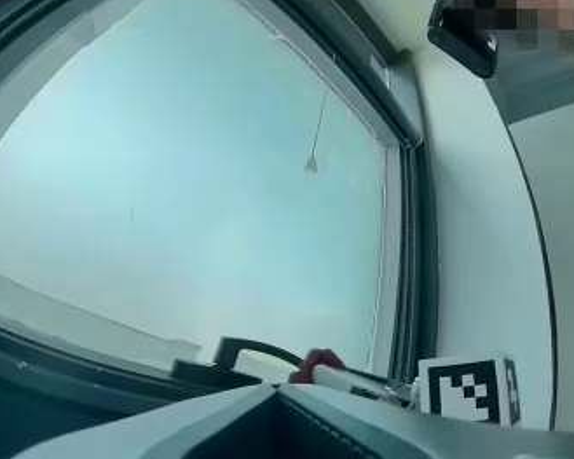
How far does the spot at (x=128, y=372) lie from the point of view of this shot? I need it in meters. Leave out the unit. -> 0.194
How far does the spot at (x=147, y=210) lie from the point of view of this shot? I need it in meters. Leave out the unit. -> 0.295
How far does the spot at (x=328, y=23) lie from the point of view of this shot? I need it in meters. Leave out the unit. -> 0.554
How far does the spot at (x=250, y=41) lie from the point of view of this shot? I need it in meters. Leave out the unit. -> 0.508
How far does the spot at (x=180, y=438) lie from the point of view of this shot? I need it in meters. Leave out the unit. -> 0.058
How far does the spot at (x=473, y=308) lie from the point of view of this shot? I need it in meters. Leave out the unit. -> 0.509
